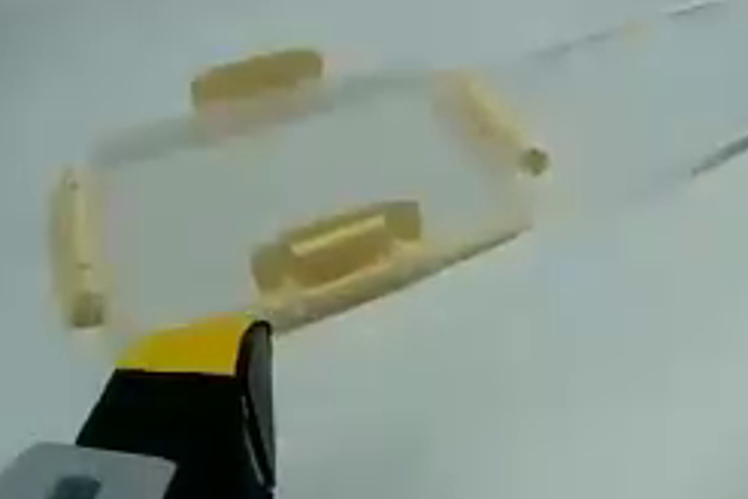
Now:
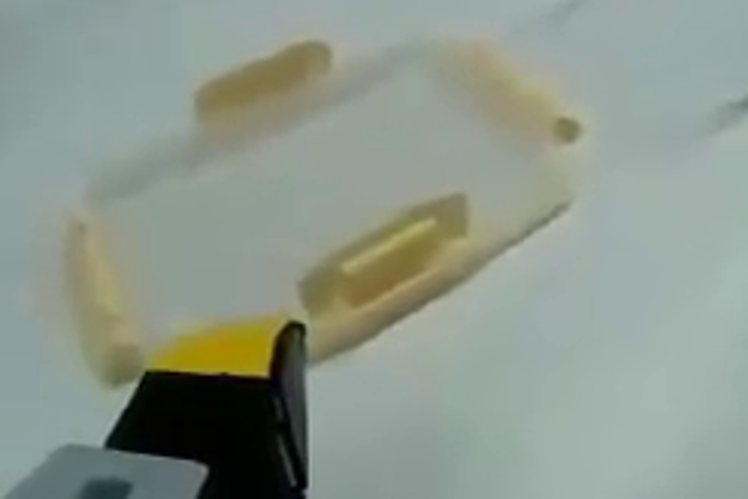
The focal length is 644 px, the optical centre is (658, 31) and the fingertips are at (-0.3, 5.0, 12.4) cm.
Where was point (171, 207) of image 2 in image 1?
[156, 180]
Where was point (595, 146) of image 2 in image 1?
[558, 180]
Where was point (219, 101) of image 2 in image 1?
[214, 92]
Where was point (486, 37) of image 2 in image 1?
[470, 69]
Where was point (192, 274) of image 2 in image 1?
[164, 241]
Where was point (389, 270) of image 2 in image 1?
[338, 258]
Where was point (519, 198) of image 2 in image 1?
[478, 216]
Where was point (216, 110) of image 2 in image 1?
[211, 100]
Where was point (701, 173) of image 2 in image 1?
[661, 217]
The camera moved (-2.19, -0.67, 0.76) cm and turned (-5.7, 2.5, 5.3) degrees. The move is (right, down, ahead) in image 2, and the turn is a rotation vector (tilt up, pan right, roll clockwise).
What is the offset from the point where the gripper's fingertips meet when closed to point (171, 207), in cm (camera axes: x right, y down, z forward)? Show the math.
Same point in image 1: (156, 180)
Lens distortion: too large to triangulate
Estimated depth ≈ 18.6 cm
Right of the camera ≈ -18.6 cm
Down from the camera ≈ 6.7 cm
Offset = (right, down, depth) − fingertips = (-18.6, 6.7, 18.6) − (-0.3, 5.0, 12.4) = (-18.3, 1.7, 6.2) cm
Would closing now pinch that exact spot? no
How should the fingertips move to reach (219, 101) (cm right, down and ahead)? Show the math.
Same point in image 1: (214, 92)
Lens distortion: too large to triangulate
Estimated depth ≈ 20.4 cm
Right of the camera ≈ -16.8 cm
Down from the camera ≈ 2.7 cm
Offset = (right, down, depth) − fingertips = (-16.8, 2.7, 20.4) − (-0.3, 5.0, 12.4) = (-16.5, -2.3, 8.0) cm
Would closing now pinch that exact spot? no
